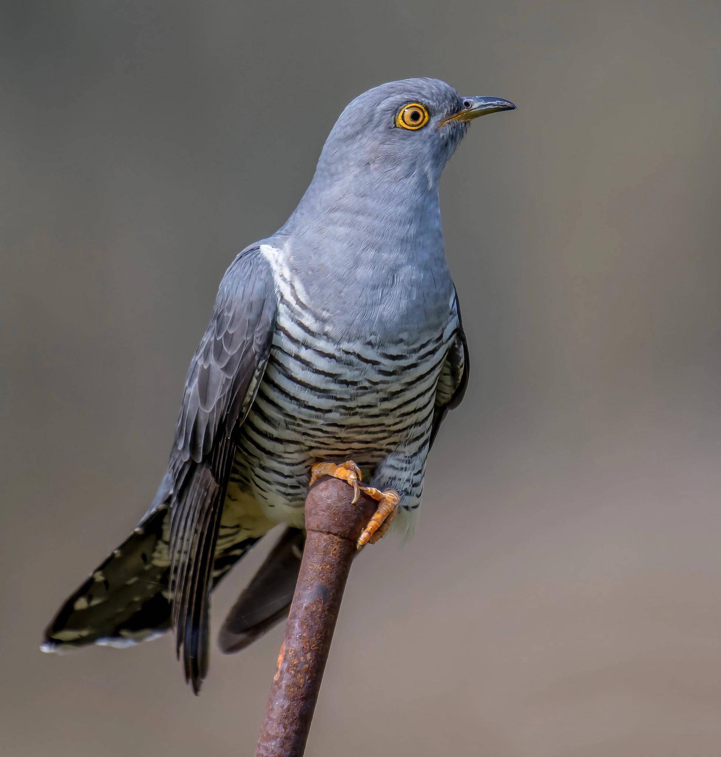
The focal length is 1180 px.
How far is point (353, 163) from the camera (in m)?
0.367
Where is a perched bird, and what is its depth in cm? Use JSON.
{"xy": [302, 383], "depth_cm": 35.9}
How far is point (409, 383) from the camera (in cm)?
36.2
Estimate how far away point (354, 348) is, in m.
0.351
